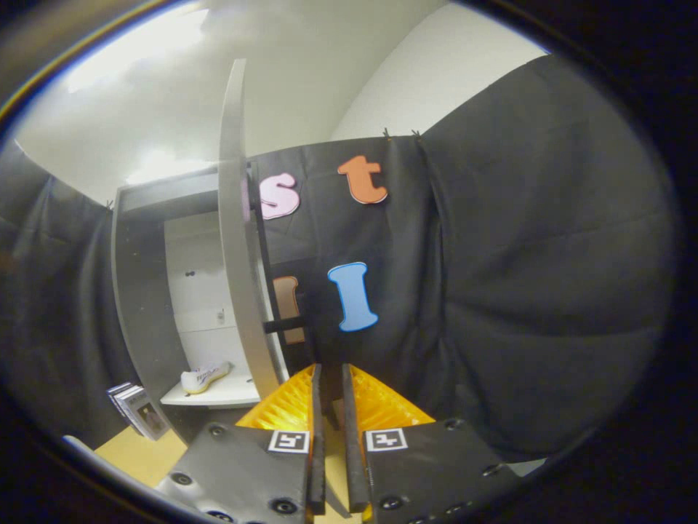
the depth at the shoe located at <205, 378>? 17.8 in
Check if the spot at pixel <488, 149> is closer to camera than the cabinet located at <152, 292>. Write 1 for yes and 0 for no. 0
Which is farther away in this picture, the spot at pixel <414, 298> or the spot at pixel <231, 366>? the spot at pixel <414, 298>
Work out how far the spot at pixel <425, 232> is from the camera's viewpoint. 36.5 in
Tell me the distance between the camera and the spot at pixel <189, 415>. 17.0 in
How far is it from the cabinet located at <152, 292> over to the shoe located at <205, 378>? 12.2 in
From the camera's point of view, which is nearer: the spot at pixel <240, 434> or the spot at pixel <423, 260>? the spot at pixel <240, 434>
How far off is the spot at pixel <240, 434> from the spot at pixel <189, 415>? 28.3 in
